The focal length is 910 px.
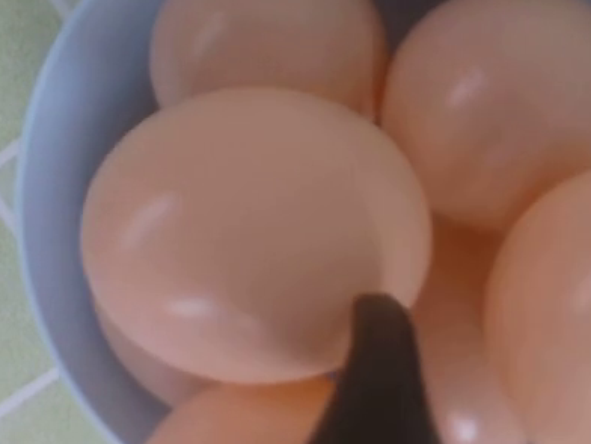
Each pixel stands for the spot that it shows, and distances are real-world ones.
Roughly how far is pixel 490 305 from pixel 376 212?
0.024 m

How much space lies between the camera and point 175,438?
152 millimetres

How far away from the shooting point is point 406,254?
137 mm

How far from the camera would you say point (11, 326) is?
0.738ft

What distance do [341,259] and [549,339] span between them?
0.031 metres

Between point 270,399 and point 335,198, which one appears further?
point 270,399

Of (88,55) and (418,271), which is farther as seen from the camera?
(88,55)

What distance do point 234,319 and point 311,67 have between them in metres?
0.048

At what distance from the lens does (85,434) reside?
8.97 inches

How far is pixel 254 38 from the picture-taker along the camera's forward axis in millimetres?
153

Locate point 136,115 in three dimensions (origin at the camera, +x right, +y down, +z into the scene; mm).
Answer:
(-34, -23, 193)

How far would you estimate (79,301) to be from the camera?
18.0 centimetres

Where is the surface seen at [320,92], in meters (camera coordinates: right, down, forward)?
(0.004, -0.022, 0.156)

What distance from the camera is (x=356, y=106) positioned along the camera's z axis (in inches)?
6.29

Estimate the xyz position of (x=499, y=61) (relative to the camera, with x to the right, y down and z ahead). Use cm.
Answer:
(3.3, -2.6, 14.8)

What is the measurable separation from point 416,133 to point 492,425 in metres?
0.053

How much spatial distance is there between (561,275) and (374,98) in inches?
2.00

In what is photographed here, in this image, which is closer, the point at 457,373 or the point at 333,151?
the point at 333,151

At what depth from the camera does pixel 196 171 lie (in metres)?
0.130

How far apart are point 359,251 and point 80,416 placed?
0.401 feet

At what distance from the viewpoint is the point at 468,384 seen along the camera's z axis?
16.0 centimetres
